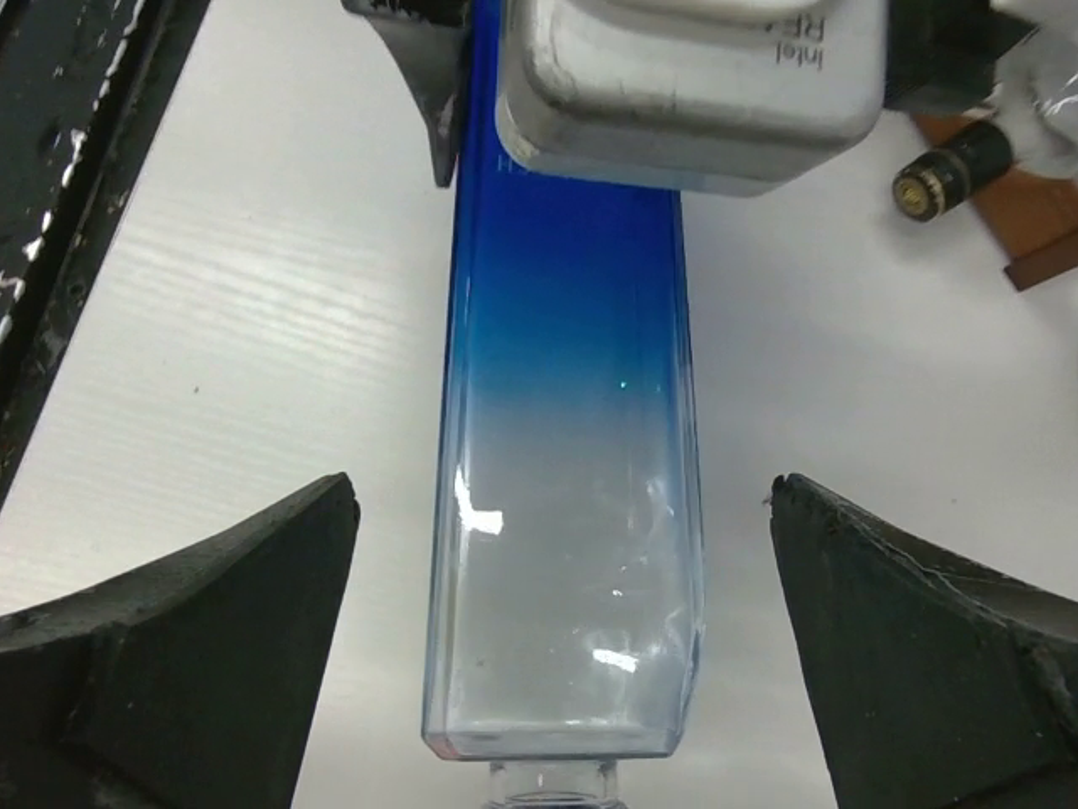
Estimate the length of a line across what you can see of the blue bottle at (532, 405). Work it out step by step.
Real span: about 6.1 cm
Opposite edges: (443, 400), (693, 416)
Span in pixels = sqrt((693 - 443)^2 + (416 - 400)^2) = 251 px
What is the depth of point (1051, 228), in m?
0.349
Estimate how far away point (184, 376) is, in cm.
28.2
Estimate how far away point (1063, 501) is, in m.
0.354
